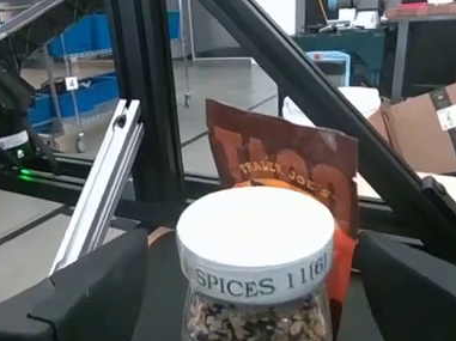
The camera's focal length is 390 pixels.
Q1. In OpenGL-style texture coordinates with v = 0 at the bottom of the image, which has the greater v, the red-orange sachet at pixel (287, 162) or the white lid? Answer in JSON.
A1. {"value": "the red-orange sachet"}

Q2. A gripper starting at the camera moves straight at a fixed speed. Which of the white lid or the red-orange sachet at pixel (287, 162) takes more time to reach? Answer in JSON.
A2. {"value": "the red-orange sachet"}

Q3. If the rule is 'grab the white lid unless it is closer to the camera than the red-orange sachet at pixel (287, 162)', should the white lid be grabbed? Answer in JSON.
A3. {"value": "no"}

